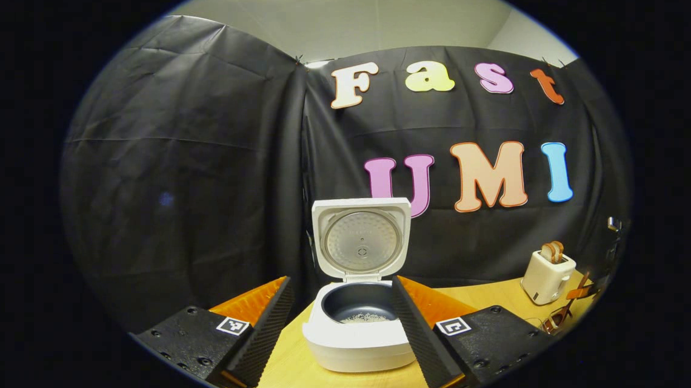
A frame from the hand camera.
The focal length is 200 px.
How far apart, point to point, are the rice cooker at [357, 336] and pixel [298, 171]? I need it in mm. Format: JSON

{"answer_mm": 748}

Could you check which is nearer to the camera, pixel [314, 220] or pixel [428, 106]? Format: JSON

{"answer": "pixel [314, 220]"}

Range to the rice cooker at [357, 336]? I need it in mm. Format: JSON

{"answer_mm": 224}

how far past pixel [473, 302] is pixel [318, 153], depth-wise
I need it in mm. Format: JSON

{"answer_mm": 453}

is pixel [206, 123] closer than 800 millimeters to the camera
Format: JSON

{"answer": true}

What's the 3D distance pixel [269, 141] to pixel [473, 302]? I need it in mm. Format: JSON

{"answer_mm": 997}

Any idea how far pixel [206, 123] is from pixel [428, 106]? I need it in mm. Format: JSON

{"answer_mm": 820}

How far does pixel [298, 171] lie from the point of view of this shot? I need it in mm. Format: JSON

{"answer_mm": 835}

